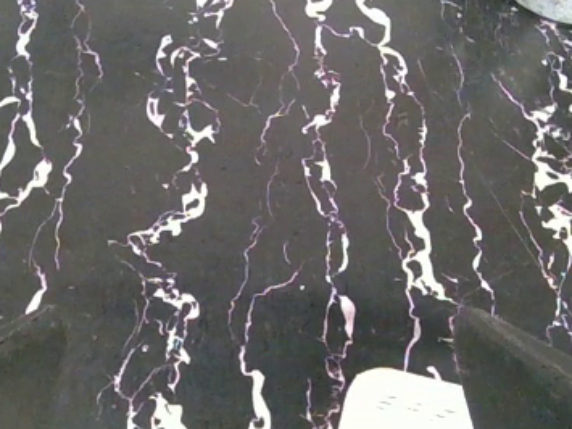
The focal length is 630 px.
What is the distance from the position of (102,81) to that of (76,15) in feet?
0.21

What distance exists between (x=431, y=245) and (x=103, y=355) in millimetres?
222

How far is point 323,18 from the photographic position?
48.9cm

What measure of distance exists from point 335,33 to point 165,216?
0.634ft

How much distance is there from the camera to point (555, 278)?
0.42 m

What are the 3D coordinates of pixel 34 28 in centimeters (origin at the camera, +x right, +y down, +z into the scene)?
(-18.8, -13.9, 47.1)

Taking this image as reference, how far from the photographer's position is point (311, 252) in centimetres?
41.5

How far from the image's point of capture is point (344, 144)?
1.468ft

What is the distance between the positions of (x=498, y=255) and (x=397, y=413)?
13.0 centimetres

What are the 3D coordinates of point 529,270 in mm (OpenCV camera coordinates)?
(160, 37, 419)

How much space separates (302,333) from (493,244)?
0.14 meters

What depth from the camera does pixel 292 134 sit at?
0.45 m

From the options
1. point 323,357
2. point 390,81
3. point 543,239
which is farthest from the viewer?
point 390,81

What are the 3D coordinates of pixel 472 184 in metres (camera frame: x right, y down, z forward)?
(0.129, -0.020, 0.441)

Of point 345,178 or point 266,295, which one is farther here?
point 345,178

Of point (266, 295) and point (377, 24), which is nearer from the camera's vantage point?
point (266, 295)

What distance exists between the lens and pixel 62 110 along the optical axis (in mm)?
445

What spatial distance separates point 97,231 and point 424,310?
0.22 metres

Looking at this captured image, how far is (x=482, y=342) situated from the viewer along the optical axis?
0.434 ft

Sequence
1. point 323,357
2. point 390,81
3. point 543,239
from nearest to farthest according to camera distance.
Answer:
point 323,357, point 543,239, point 390,81

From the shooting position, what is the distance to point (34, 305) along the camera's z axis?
0.39 m

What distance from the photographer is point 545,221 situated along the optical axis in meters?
0.43
